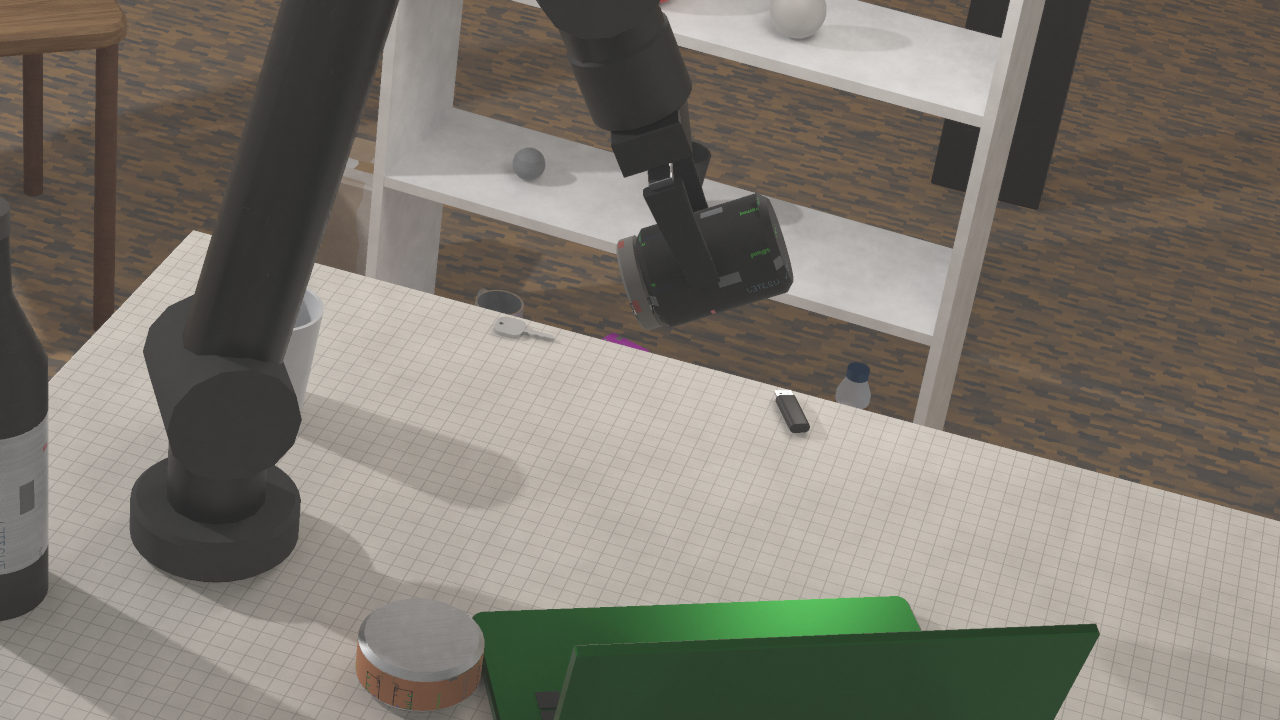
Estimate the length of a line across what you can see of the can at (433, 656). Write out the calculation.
Physical span: about 8.3 cm
Endpoints: (357, 650), (482, 660)
Span in the image = sqrt((482 - 357)^2 + (660 - 650)^2) = 125 px
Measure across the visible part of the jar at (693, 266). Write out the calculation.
Physical span: about 11.8 cm
Endpoints: (624, 287), (783, 239)
Span in the image = sqrt((783 - 624)^2 + (287 - 239)^2) = 166 px
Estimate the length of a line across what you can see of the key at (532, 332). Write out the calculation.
Physical span: about 5.1 cm
Endpoints: (495, 324), (554, 338)
Span in the image = sqrt((554 - 495)^2 + (338 - 324)^2) = 61 px
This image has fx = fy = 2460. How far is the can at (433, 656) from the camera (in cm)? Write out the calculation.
Distance from the camera = focal length * physical span / span in the image = 2460 * 8.3 / 125 = 163.3 cm
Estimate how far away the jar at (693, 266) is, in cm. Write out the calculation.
Distance from the camera = focal length * physical span / span in the image = 2460 * 11.8 / 166 = 174.9 cm
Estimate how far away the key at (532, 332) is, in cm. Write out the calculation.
Distance from the camera = focal length * physical span / span in the image = 2460 * 5.1 / 61 = 205.7 cm
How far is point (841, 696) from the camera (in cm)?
147.8
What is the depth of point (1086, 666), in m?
1.771
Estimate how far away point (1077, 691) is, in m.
1.746
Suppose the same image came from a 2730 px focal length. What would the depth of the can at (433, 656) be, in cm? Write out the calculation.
Distance from the camera = focal length * physical span / span in the image = 2730 * 8.3 / 125 = 181.3 cm
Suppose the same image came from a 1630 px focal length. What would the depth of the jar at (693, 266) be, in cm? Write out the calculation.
Distance from the camera = focal length * physical span / span in the image = 1630 * 11.8 / 166 = 115.9 cm
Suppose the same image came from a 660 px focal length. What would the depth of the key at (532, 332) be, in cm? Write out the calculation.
Distance from the camera = focal length * physical span / span in the image = 660 * 5.1 / 61 = 55.2 cm
